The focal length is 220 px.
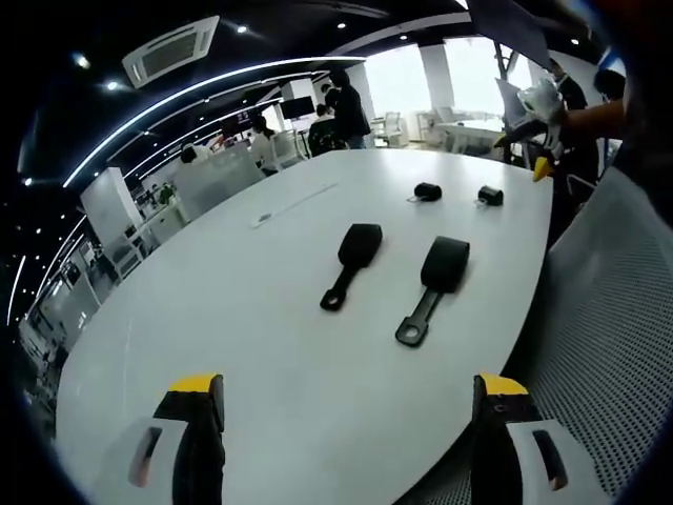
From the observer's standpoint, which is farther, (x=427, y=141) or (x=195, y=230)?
(x=427, y=141)

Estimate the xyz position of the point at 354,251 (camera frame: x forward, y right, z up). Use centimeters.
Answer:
(30.7, 1.2, 2.1)

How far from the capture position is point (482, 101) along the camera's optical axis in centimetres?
244.3

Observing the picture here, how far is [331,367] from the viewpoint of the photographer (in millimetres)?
206

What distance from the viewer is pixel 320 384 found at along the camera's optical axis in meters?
0.194

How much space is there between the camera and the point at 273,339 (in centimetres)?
24.7

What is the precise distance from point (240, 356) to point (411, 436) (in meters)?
0.211

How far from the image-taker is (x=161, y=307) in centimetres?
35.0

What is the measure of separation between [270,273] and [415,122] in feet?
14.359

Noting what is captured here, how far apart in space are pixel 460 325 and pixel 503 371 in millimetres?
71

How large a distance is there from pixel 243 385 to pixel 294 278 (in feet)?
0.564

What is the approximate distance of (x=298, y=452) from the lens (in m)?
0.142

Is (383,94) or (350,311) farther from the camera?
(383,94)

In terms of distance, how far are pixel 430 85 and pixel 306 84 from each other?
108.77 inches

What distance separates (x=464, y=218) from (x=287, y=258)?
0.317 m

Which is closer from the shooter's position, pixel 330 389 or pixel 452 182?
pixel 330 389

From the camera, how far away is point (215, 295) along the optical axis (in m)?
0.339

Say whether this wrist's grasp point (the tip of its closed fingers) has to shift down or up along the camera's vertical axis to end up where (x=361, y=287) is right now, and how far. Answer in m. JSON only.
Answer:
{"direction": "up", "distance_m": 0.033}

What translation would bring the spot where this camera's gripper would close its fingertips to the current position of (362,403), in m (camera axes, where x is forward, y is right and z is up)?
(0.056, 0.010, -0.063)

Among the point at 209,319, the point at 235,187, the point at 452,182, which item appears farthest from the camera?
the point at 235,187

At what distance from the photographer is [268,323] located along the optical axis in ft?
0.879

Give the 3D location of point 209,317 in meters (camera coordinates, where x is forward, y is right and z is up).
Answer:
(0.299, -0.218, -0.079)

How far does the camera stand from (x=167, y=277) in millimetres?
444

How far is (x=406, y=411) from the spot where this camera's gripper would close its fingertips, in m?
0.091

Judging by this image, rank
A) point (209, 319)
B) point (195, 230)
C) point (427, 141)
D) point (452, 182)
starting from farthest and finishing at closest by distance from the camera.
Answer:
point (427, 141), point (195, 230), point (452, 182), point (209, 319)

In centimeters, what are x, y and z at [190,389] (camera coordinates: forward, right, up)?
(6.9, -6.9, -5.4)

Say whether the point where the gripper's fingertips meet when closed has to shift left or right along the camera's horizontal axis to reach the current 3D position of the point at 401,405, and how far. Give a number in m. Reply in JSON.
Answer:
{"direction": "right", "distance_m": 0.044}
